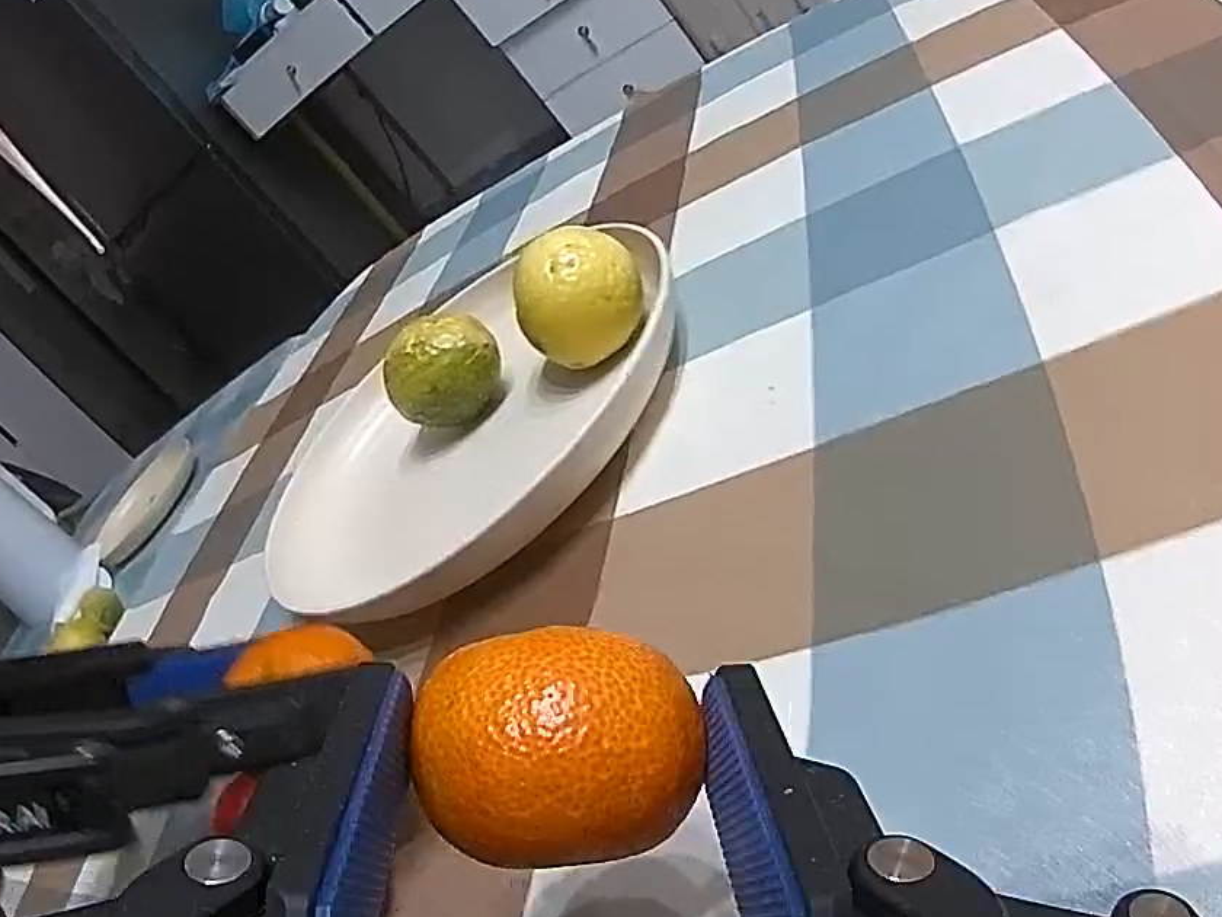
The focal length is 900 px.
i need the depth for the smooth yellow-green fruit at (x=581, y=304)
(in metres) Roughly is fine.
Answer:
0.31
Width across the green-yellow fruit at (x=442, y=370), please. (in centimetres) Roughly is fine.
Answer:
5
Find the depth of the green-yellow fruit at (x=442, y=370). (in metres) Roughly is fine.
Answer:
0.34
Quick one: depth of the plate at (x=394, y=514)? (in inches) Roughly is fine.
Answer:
14
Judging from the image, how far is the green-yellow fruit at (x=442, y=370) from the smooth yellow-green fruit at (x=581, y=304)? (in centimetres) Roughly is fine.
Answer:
7
